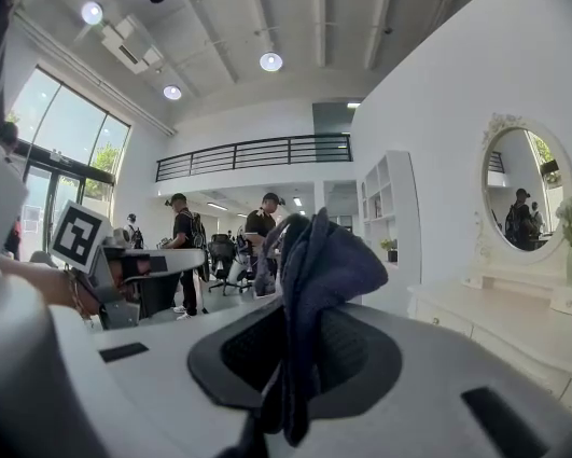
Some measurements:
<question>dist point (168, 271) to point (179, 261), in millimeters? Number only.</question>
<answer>18</answer>
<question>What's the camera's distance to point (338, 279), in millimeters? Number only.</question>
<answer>88</answer>
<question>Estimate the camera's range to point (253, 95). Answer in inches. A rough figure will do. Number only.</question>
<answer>161</answer>
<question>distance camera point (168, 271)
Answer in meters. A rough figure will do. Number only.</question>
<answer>0.18</answer>
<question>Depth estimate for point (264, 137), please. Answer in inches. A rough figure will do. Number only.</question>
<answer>161</answer>
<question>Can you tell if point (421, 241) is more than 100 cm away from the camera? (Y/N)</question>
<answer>Y</answer>
